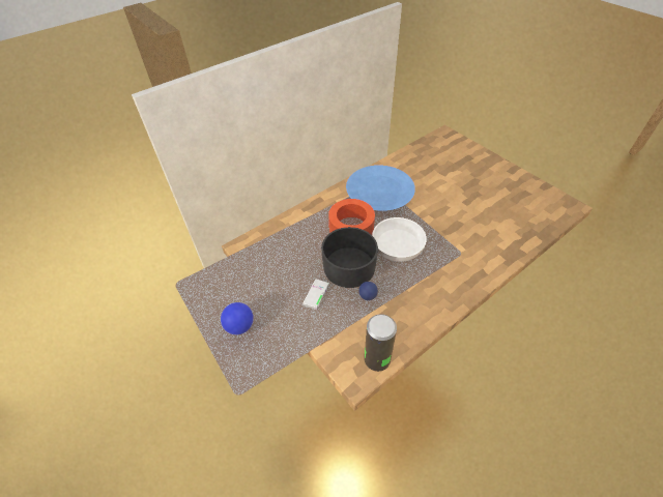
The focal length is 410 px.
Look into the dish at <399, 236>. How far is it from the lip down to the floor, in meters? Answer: About 0.028 metres
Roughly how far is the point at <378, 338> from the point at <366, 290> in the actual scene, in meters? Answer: About 0.189 metres
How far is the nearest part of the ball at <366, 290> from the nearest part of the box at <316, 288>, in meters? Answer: About 0.073 metres
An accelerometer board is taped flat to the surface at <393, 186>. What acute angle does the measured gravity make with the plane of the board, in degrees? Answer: About 90°
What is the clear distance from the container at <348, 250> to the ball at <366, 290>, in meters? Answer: About 0.010 metres
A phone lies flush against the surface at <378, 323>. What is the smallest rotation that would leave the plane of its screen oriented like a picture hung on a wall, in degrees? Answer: About 90°
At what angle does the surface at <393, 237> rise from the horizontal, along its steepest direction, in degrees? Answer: About 0°
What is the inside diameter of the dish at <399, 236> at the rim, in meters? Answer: About 0.123 metres
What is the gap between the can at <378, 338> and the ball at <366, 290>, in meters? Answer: About 0.105 metres
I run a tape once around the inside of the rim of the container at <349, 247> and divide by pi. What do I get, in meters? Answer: About 0.119 metres
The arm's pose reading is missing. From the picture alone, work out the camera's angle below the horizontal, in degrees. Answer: About 49°
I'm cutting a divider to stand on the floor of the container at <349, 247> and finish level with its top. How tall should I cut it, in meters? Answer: About 0.067 metres
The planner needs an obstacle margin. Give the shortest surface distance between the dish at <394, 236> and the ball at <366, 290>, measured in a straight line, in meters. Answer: About 0.085 metres
